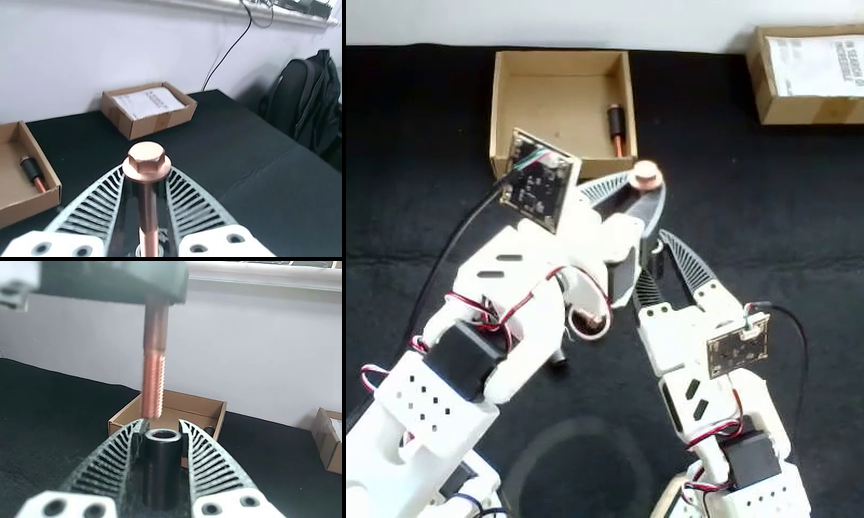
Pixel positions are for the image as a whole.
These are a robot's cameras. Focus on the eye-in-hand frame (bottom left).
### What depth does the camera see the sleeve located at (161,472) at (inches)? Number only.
4.5

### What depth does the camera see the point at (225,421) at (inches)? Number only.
19.6

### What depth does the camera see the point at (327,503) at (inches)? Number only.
12.0

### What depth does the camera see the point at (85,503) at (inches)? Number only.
3.0

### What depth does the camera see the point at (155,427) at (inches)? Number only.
17.8

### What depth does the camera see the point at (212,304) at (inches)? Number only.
17.5

